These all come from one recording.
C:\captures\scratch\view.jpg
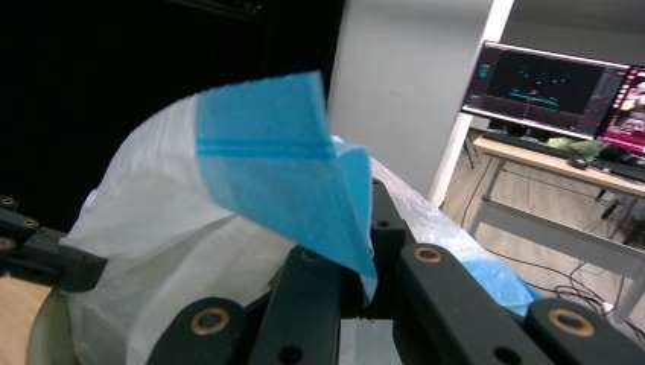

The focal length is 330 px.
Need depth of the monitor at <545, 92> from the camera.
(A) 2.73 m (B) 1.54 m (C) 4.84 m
B
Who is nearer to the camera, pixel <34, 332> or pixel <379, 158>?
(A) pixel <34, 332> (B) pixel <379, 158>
A
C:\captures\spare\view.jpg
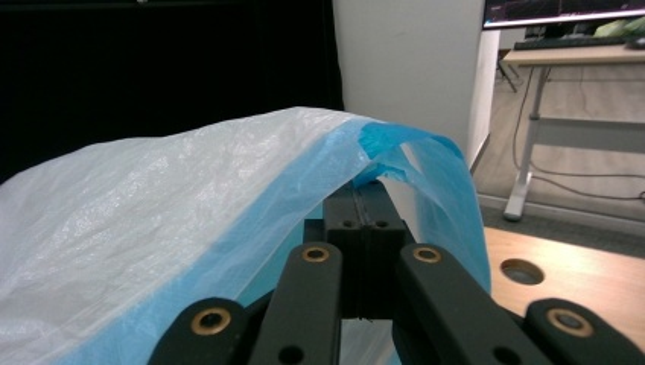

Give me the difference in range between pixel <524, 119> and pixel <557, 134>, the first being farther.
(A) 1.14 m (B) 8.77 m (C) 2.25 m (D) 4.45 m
A
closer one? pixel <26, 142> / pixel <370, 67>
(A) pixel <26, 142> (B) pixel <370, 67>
A
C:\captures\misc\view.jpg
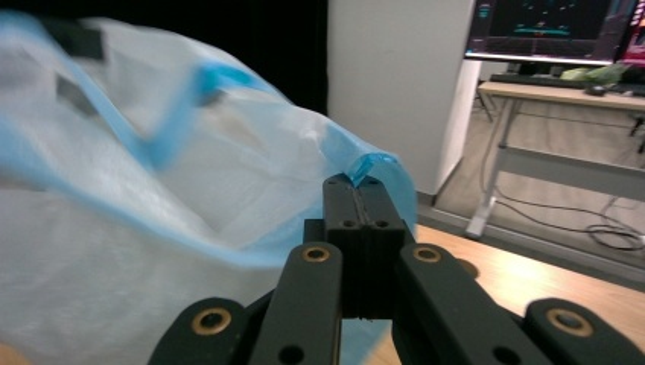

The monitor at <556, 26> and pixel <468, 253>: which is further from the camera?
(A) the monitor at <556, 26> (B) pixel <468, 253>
A
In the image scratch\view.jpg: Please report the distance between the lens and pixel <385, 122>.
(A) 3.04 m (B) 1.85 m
B
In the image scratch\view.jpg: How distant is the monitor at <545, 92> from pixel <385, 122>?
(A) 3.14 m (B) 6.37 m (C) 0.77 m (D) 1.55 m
C
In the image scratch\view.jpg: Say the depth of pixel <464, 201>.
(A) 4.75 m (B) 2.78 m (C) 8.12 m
B
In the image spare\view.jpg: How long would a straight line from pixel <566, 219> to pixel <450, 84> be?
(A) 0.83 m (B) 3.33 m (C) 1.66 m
A
